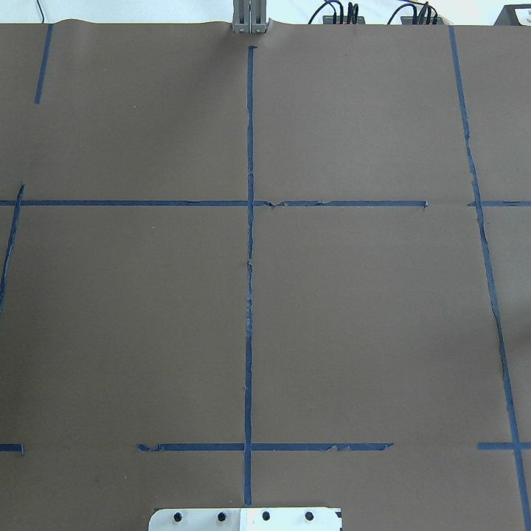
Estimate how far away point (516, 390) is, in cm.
78.9
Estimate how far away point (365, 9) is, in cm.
118.7
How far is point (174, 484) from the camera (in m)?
0.738
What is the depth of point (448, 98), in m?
0.981
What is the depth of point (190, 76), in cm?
99.0
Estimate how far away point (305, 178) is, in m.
0.919
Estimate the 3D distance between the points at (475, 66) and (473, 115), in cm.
11.5
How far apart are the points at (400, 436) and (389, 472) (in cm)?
5.5
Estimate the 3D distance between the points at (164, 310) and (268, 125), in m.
0.393
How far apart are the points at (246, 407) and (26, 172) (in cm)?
56.5
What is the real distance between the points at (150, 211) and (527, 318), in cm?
64.7
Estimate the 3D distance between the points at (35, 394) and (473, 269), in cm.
72.4
